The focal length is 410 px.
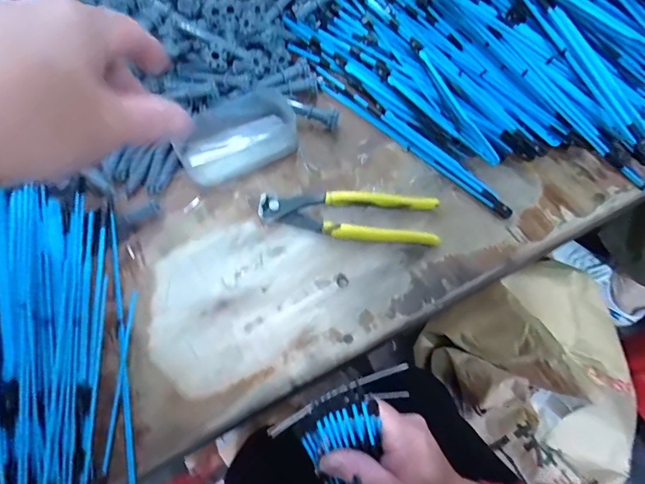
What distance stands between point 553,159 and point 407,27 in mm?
211

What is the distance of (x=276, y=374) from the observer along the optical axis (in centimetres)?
32.6

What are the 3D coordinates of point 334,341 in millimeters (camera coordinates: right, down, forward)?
(10, 81, 337)

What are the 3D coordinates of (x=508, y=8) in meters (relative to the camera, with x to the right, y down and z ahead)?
(0.186, -0.233, 0.411)

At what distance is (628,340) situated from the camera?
99.7cm

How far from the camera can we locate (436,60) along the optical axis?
1.405 ft

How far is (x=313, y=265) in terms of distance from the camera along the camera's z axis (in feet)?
1.217

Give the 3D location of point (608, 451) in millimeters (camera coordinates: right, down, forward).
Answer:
(524, 384, 755)

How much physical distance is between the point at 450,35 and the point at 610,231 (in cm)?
63.5

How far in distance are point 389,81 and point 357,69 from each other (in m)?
0.043

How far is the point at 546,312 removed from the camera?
0.736 m

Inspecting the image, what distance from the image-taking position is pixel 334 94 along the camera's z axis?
46.4 centimetres

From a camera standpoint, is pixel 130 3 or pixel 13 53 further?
pixel 130 3

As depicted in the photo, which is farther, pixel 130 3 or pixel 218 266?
pixel 130 3

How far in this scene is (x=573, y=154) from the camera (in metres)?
0.407

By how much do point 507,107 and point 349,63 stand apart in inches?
6.96

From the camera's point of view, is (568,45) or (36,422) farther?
(568,45)

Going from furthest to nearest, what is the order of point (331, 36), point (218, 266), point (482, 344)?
1. point (482, 344)
2. point (331, 36)
3. point (218, 266)

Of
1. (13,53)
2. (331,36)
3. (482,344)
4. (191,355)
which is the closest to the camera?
(13,53)

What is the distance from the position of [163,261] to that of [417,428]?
25.5 centimetres

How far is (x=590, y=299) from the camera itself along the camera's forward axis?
79.5 centimetres

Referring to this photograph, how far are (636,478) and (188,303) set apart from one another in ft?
3.774

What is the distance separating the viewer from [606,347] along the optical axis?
33.40 inches
